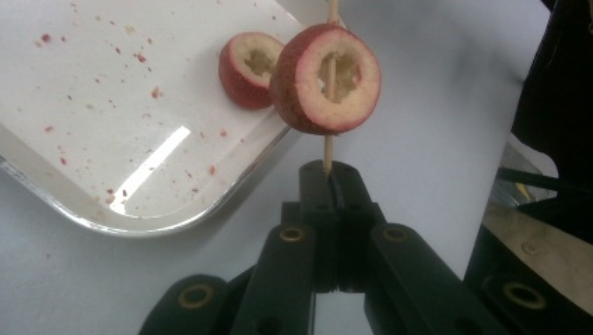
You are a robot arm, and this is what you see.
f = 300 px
> Tell me the distance from the viewpoint to the spot at pixel [186, 97]. Measure in centimeters. Answer in a sentence.
From the viewpoint of this photo, the spot at pixel [186, 97] is 12.4 centimetres away.
> Tell me the distance from the viewpoint to the metal tray near [91, 210]. Measure in centimeters. Answer in a sentence.
From the viewpoint of this photo, the metal tray near [91, 210] is 9.4 centimetres away.
> Tell me the distance from the viewpoint to the spot at pixel [151, 21]. Measure in centimeters. Answer in a sentence.
From the viewpoint of this photo, the spot at pixel [151, 21] is 12.9 centimetres away.
> Tell me the distance from the viewpoint to the spot at pixel [353, 196]. Measure in centimeters. Answer in a sentence.
From the viewpoint of this photo, the spot at pixel [353, 196] is 8.6 centimetres away.
> Tell me the distance from the viewpoint to the spot at pixel [435, 232]. Measure in centimeters. Answer in a sentence.
From the viewpoint of this photo, the spot at pixel [435, 232] is 15.9 centimetres away.
